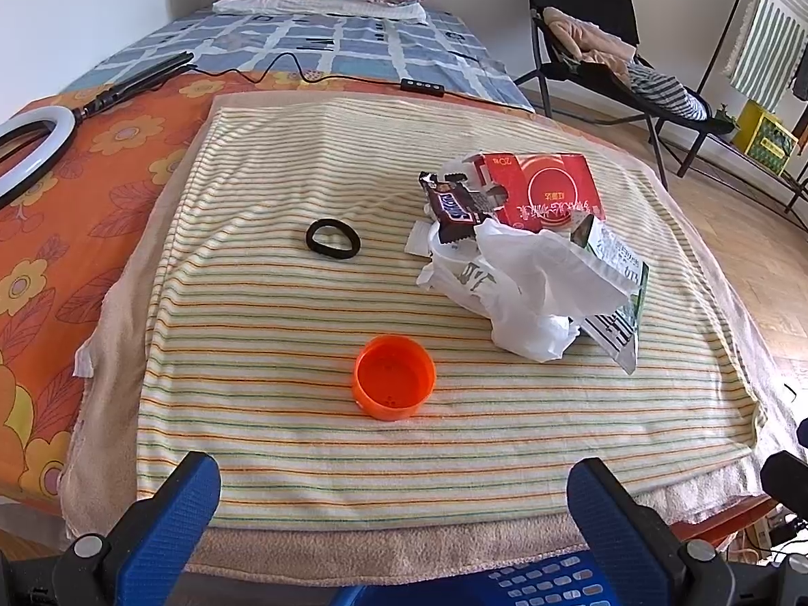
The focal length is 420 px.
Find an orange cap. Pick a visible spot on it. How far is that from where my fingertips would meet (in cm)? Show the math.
Where the fingertips would meet: pixel (388, 449), depth ≈ 13.1 cm
Orange cap: pixel (393, 376), depth ≈ 25.1 cm
Ahead = object depth - fingertip depth = 25.1 - 13.1 = 12.0 cm
Right of the fingertips ≈ 0.3 cm
Down from the fingertips ≈ -1.3 cm
Total distance = sqrt(ahead^2 + right^2 + down^2) = sqrt(12.0^2 + 0.3^2 + (-1.3)^2) = 12.1 cm
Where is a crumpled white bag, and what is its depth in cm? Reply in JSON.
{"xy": [523, 290], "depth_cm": 22.4}
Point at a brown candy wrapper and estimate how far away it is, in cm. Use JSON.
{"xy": [455, 201], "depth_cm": 31.4}
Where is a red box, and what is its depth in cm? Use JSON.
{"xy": [550, 190], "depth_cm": 35.3}
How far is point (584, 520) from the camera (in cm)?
9.4
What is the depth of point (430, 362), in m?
0.242
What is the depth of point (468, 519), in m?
0.207
